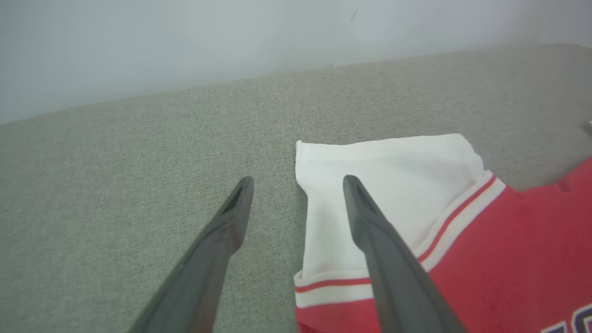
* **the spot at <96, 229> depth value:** 14.7 cm
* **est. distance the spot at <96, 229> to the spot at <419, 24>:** 54.9 cm
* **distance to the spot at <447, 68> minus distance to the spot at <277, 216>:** 12.1 cm
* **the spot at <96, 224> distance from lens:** 14.8 cm
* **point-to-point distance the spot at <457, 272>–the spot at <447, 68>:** 25.9 cm
